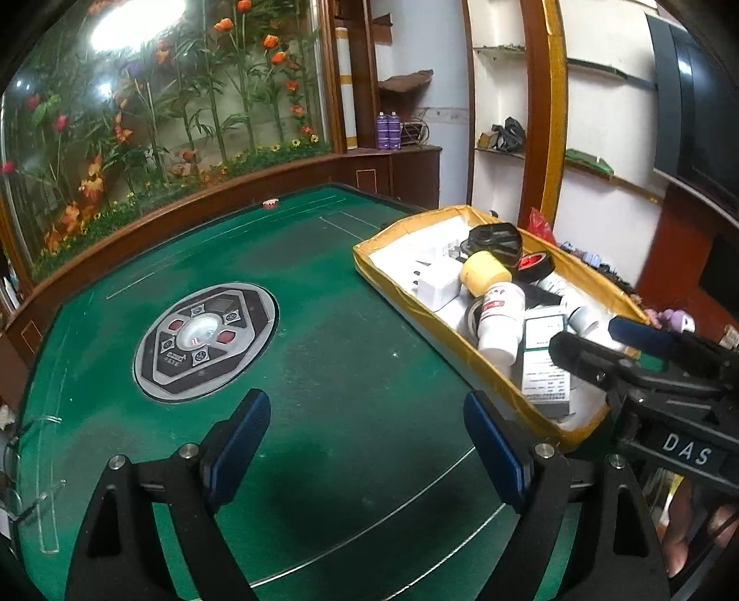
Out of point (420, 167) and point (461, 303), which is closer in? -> Point (461, 303) is the nearer one.
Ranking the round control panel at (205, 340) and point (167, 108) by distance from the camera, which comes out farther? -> Point (167, 108) lies farther out.
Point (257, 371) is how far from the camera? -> Close to 220 mm.
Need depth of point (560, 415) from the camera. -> Roughly 135 mm.
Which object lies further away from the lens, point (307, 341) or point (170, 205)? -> point (170, 205)
